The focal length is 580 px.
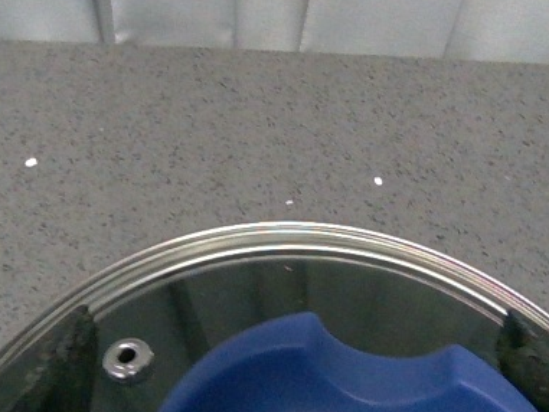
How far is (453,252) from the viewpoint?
11.05 inches

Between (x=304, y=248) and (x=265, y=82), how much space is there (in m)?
0.225

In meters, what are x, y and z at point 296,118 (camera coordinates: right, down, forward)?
(0.012, -0.051, 0.340)

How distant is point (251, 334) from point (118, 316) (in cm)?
7.2

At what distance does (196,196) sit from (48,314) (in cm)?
16.2

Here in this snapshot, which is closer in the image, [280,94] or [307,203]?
[307,203]

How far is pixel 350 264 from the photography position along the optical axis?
15.7 centimetres

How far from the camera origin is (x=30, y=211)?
275 millimetres

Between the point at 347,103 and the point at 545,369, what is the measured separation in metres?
0.283

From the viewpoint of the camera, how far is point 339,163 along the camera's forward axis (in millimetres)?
318

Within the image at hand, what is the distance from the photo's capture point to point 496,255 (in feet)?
0.927

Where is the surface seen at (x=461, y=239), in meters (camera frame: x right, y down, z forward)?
(0.091, 0.017, 0.287)

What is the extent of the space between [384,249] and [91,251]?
15.4 cm

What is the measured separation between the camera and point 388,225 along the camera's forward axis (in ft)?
0.946

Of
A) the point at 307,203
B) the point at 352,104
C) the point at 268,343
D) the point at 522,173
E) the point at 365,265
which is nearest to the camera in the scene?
the point at 268,343

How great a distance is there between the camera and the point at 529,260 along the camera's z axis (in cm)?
28.3

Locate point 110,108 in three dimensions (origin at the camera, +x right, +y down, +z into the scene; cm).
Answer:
(-9.6, -5.7, 33.3)

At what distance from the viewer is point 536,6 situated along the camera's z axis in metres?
0.377

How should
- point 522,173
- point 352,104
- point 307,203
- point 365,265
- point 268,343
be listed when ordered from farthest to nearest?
1. point 352,104
2. point 522,173
3. point 307,203
4. point 365,265
5. point 268,343

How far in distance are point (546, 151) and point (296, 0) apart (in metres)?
0.176

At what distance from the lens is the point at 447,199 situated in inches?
12.04

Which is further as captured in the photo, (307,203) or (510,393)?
(307,203)

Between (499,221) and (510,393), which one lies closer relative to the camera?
(510,393)
